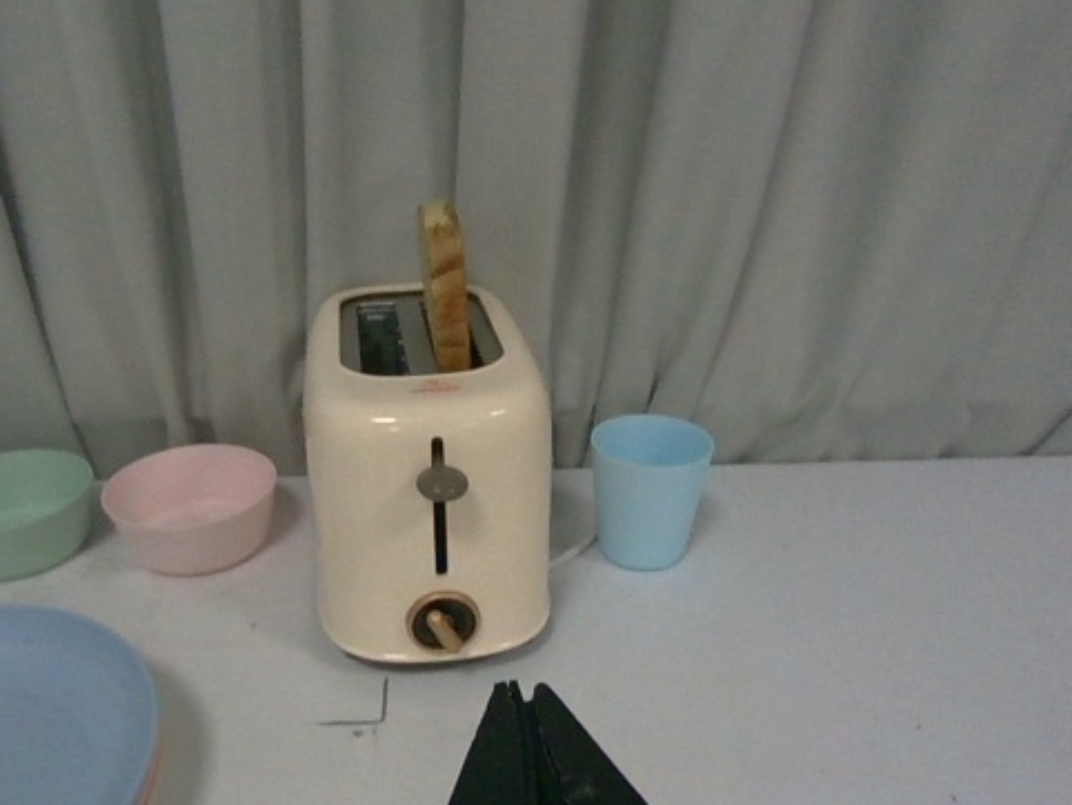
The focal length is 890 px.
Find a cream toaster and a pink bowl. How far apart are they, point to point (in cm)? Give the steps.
Cream toaster: pixel (430, 463), depth ~ 43.6 cm
Pink bowl: pixel (179, 534), depth ~ 57.8 cm
Gap in the image plane ~ 16.6 cm
Depth gap = 57.8 - 43.6 = 14.2 cm
Straight-line distance = sqrt(gap in the image plane**2 + depth gap**2) = sqrt(16.6**2 + 14.2**2) = 21.8 cm
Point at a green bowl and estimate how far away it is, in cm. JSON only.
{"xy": [1, 530], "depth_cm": 57.6}
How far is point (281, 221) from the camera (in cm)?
58.6
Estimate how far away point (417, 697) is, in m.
0.490
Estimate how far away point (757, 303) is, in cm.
62.8
